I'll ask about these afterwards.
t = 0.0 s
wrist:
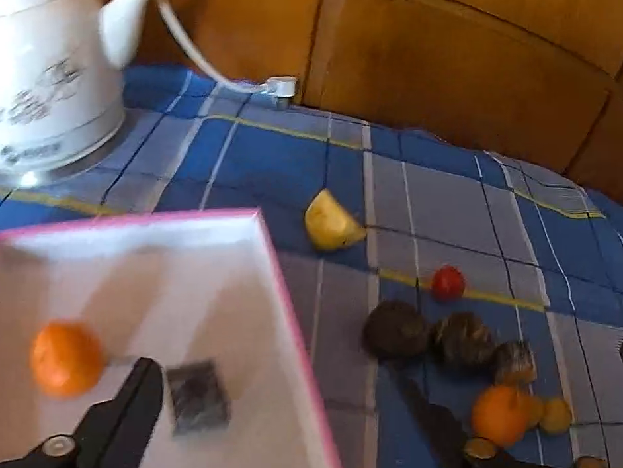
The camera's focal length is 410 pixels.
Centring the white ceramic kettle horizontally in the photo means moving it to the right.
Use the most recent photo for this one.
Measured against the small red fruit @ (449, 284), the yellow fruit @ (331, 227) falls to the left in the image.
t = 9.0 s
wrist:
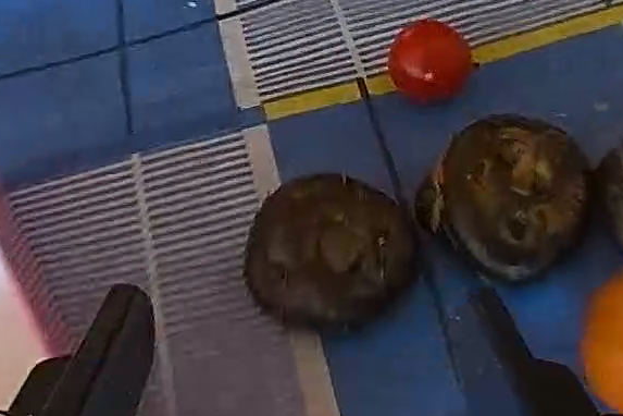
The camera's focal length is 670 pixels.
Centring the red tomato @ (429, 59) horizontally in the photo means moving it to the left.
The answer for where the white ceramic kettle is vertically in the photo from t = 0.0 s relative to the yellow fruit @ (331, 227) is up.
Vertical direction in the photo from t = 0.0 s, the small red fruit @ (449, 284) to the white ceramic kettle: up.
